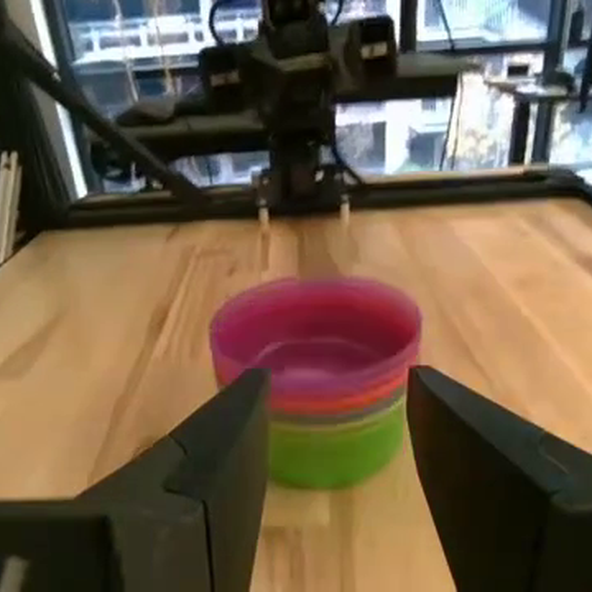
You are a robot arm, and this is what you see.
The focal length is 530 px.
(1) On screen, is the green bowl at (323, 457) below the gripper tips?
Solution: Yes.
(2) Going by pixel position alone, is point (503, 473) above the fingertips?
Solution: No.
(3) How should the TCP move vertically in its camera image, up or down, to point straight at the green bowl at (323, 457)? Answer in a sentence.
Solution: Judging by the wrist camera, the tool tip reaches alignment with the green bowl by moving down.
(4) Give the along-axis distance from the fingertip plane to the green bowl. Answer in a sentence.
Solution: Only counting the approach direction, the green bowl is forward of the fingertip plane by 13.7 cm.
